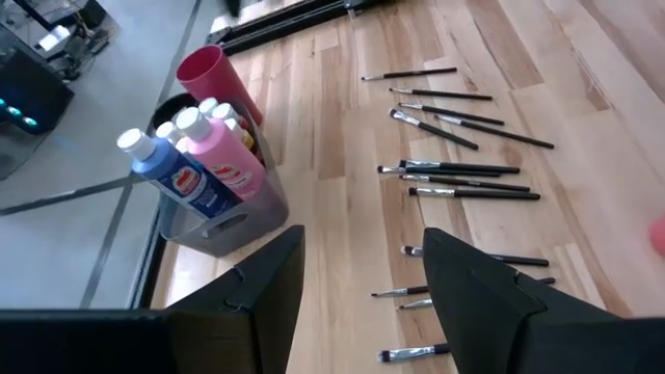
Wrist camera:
Swiping the white cap at pixel (x=137, y=144) away from the gripper: left or right, from the camera's view?

Left.

Which side border of the image, left or right, has more space between it and the white cap at pixel (x=137, y=144)?

Right.

